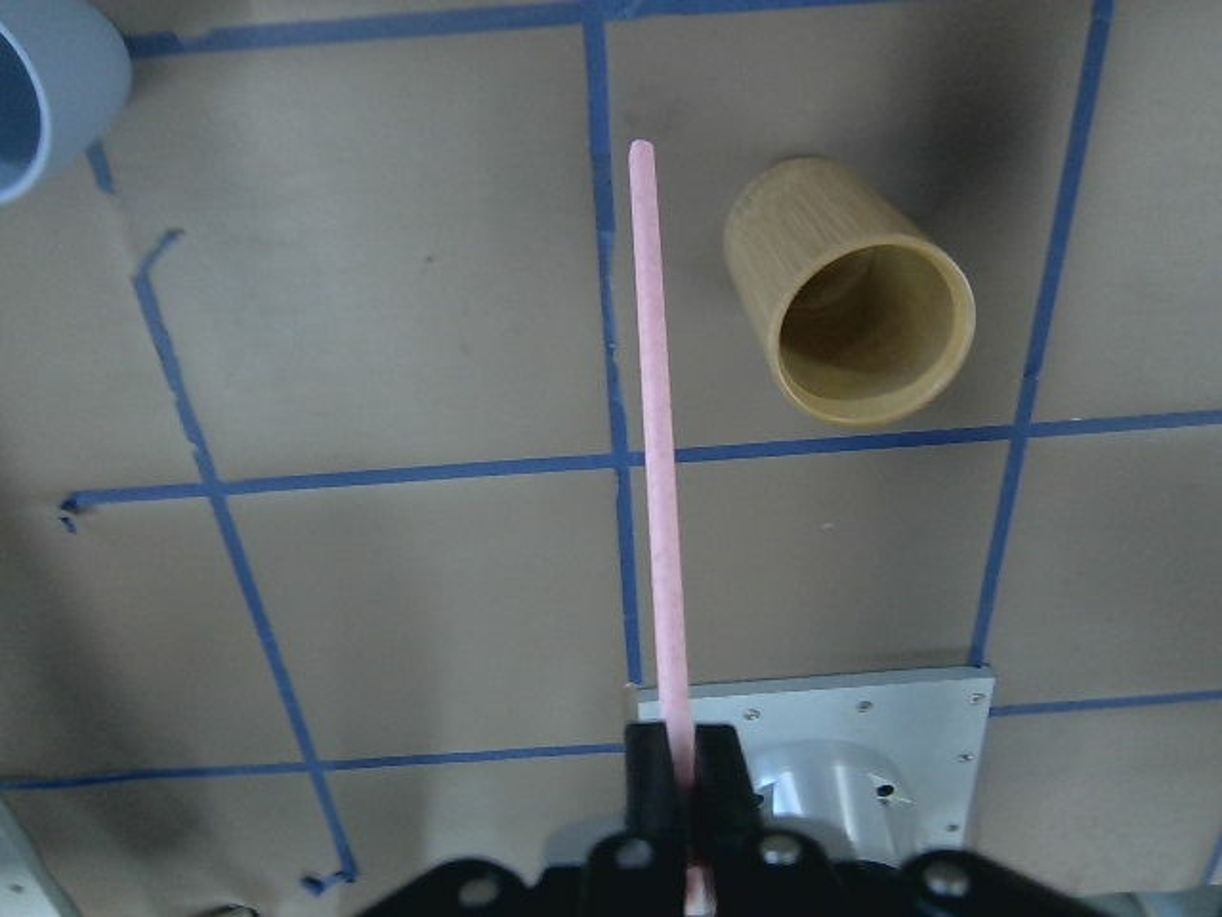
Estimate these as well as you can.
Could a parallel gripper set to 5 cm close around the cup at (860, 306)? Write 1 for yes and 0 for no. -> 0
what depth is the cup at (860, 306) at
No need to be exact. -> 44 cm
